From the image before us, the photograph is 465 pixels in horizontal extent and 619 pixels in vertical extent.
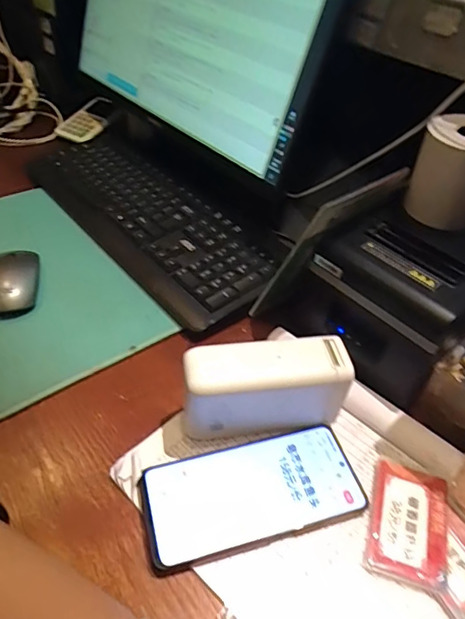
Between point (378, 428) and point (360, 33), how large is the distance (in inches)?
14.91

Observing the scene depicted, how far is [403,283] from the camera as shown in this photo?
40.1 cm

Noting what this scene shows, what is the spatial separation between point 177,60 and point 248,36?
104 mm

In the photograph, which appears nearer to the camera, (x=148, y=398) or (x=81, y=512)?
(x=81, y=512)

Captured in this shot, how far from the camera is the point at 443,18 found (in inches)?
16.15

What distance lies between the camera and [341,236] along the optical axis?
440 mm

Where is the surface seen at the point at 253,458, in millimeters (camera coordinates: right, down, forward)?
(17, 121, 379)

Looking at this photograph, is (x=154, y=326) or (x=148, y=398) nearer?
(x=148, y=398)

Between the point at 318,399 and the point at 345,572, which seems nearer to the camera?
the point at 345,572

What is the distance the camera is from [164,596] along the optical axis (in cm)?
31.5

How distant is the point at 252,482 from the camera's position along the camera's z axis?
365 mm

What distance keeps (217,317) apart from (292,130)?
219mm

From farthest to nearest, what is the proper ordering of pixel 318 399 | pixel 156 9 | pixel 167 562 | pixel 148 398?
pixel 156 9 → pixel 148 398 → pixel 318 399 → pixel 167 562

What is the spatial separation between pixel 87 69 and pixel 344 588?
31.55 inches

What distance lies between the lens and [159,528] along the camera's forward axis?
33.6 cm

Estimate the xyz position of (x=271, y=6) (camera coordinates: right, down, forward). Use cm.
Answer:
(4.1, -32.1, 49.5)

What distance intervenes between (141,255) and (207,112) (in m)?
0.228

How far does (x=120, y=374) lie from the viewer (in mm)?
451

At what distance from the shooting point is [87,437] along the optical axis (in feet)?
1.300

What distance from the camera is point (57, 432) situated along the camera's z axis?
39.8cm

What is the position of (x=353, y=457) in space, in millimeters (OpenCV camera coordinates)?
(102, 125, 395)

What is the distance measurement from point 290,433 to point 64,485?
0.610ft

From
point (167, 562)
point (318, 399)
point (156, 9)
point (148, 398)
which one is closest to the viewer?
point (167, 562)
